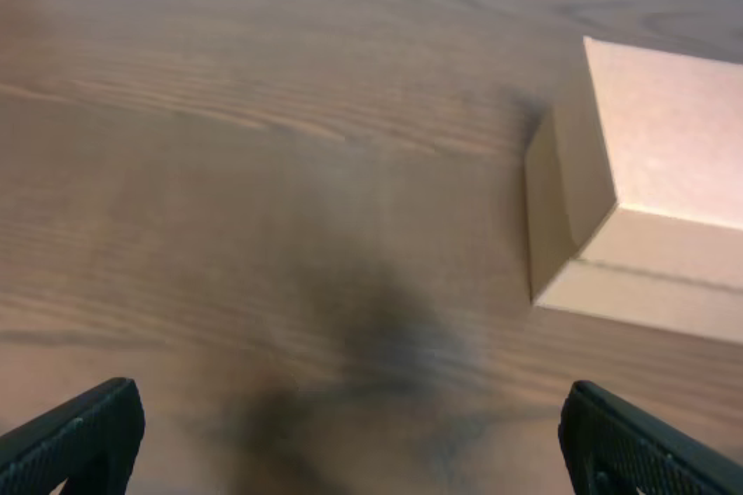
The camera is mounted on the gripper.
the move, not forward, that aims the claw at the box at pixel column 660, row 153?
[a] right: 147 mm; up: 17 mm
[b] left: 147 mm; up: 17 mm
[a] right: 147 mm; up: 17 mm
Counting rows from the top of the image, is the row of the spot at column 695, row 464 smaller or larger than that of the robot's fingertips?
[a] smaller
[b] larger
[b] larger
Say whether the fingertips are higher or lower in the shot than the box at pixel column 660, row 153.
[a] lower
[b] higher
[a] lower
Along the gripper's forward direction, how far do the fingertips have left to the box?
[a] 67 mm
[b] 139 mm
[b] 139 mm
